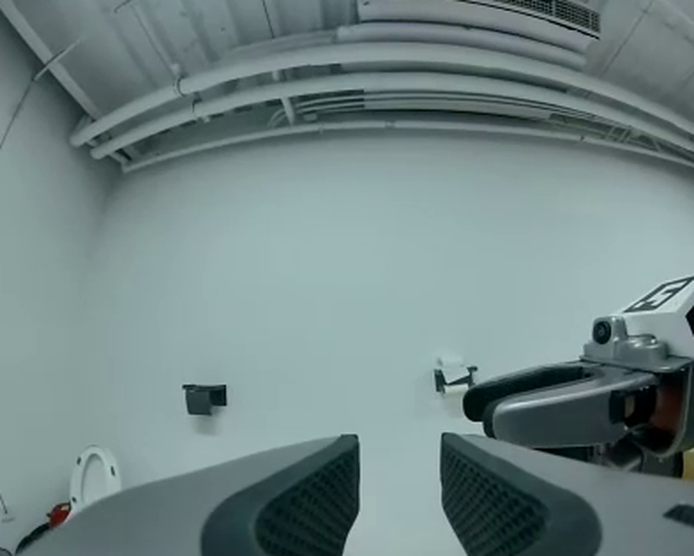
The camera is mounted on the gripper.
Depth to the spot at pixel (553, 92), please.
111.2 cm
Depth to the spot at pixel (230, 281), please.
134.6 cm
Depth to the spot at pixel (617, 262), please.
111.0 cm
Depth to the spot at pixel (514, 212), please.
128.6 cm
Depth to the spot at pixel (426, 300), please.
118.4 cm
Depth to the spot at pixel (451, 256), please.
124.1 cm
